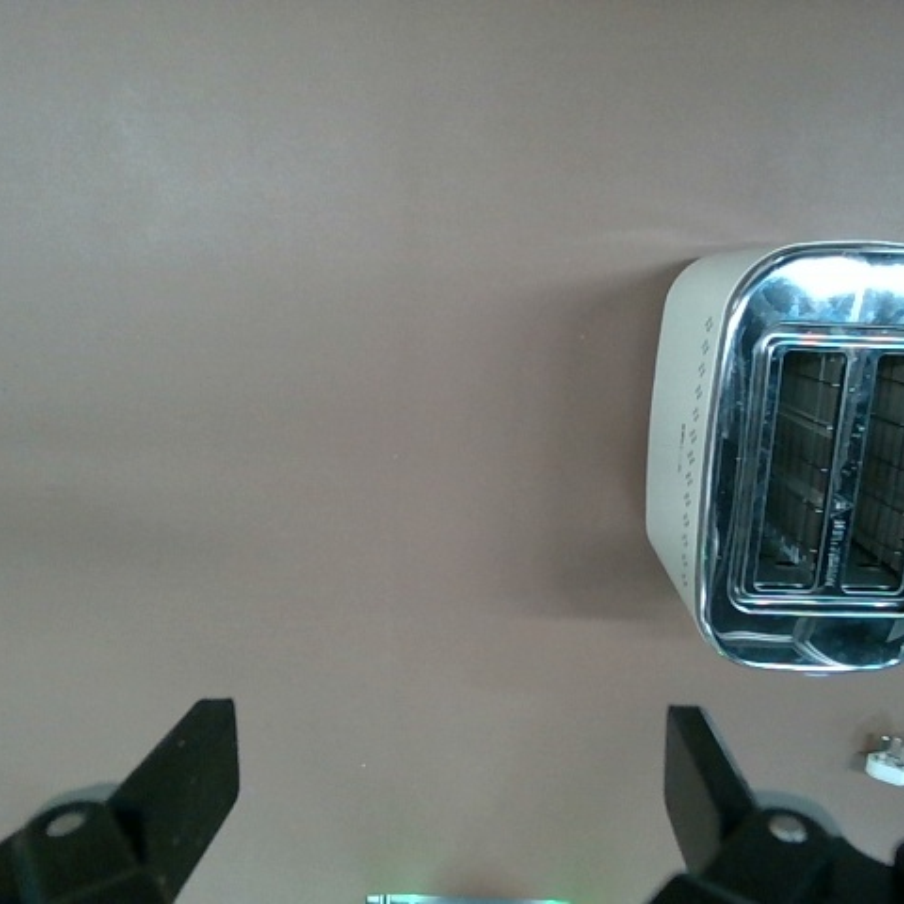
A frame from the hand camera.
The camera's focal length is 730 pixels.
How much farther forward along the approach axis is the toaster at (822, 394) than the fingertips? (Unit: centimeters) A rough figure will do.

approximately 25 cm

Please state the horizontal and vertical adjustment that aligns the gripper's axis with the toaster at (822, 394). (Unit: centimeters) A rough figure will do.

right 19 cm and up 7 cm

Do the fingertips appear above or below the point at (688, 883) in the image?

above

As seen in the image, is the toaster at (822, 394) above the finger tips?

yes

